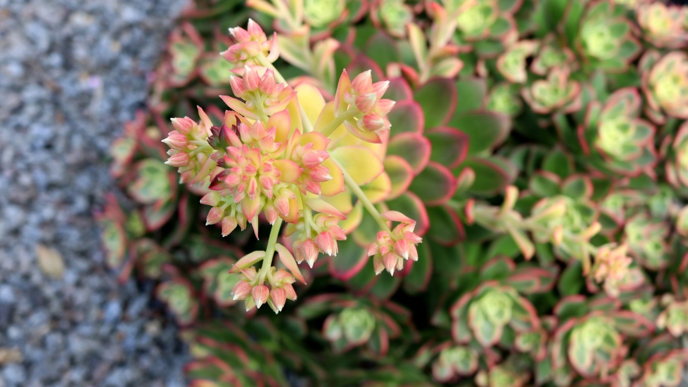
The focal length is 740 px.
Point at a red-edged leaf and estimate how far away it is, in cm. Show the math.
Position in the image: (482, 129)
Opposite edges: (449, 124), (508, 133)
Span in the image = √((508 - 449)² + (133 - 124)²) = 60 px
Physical span ≈ 3.5 cm
Distance = focal length · physical span / span in the image = 740 · 3.5 / 60 = 43.2 cm
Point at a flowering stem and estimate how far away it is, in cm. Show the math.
Position in the image: (283, 81)
Opposite edges: (261, 53), (312, 131)
Span in the image = √((312 - 261)² + (131 - 53)²) = 93 px
Physical span ≈ 3.9 cm
Distance = focal length · physical span / span in the image = 740 · 3.9 / 93 = 31.0 cm
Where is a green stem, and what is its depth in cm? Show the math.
Position in the image: (364, 199)
Opposite edges: (333, 160), (390, 233)
Span in the image = √((390 - 333)² + (233 - 160)²) = 93 px
Physical span ≈ 3.7 cm
Distance = focal length · physical span / span in the image = 740 · 3.7 / 93 = 29.4 cm
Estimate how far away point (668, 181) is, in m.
0.49
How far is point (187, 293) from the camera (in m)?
0.54
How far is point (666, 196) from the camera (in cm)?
49.9
